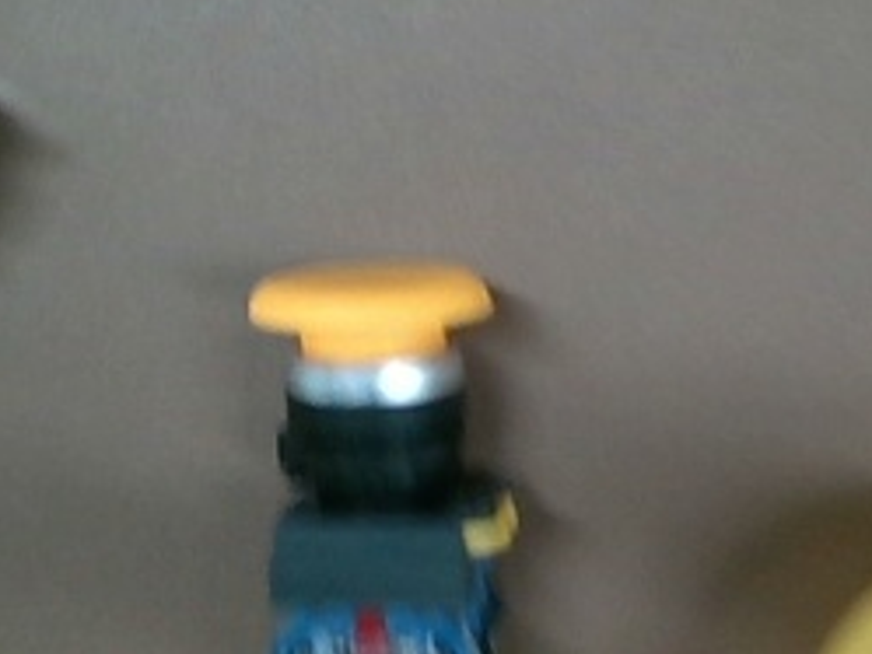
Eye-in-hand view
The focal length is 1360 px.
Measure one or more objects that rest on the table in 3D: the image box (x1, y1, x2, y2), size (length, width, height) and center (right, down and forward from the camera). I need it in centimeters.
1. yellow push button switch: [249, 259, 494, 364]; [4.0, 1.4, 2.7]; [-1.1, -0.3, 23.0] cm

